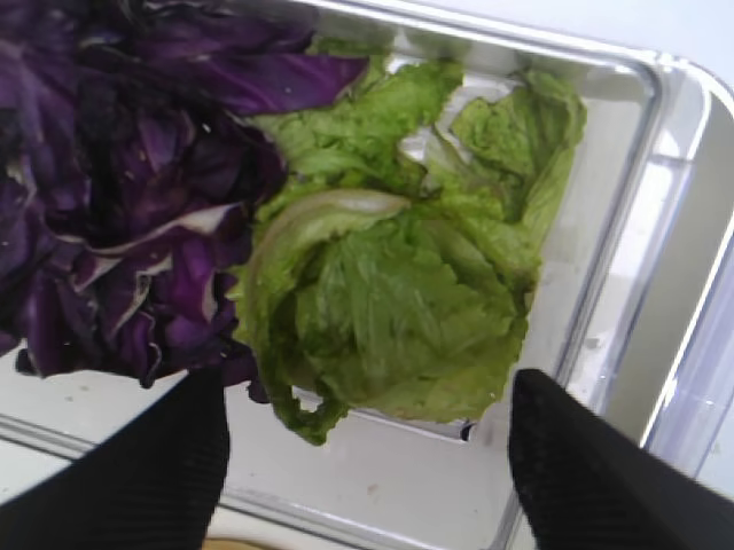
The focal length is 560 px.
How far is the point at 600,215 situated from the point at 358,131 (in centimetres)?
7.9

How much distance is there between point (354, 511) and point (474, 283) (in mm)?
107

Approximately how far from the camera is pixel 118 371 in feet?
0.615

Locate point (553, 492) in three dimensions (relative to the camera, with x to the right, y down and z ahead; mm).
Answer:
(28, 36, 87)

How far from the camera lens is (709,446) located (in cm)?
18.7

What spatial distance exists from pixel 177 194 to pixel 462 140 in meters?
0.088

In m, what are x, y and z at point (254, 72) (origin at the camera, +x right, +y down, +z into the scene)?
(-0.033, -0.053, 0.161)

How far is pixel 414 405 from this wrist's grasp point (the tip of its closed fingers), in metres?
0.053

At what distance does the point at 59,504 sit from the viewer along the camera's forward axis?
0.230ft

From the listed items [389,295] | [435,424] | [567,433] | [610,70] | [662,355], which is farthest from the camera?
[435,424]

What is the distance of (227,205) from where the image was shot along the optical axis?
153 millimetres

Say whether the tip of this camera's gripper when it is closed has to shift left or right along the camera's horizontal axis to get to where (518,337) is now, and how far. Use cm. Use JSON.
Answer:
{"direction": "right", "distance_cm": 4.3}

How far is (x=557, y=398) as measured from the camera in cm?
10.1

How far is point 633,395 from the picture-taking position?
0.577 ft

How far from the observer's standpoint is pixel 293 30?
16.1 cm

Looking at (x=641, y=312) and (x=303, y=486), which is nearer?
(x=641, y=312)

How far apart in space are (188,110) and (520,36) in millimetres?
90

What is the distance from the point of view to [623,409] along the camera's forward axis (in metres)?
0.178

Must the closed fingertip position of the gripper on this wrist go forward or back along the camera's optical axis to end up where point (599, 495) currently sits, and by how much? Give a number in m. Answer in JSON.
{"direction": "back", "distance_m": 0.044}

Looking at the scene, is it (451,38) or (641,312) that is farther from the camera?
(641,312)

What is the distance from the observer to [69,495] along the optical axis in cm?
7.2

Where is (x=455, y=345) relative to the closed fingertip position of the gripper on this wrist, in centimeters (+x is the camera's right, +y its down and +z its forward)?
(2.2, -1.1, 2.2)

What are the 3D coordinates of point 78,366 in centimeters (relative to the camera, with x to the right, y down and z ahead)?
(-9.6, 3.6, 18.5)

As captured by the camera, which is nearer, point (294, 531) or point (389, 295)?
point (389, 295)

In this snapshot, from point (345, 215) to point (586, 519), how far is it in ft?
0.317

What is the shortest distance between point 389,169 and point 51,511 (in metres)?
0.117

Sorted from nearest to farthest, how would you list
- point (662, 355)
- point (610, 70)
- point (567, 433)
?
point (567, 433), point (610, 70), point (662, 355)
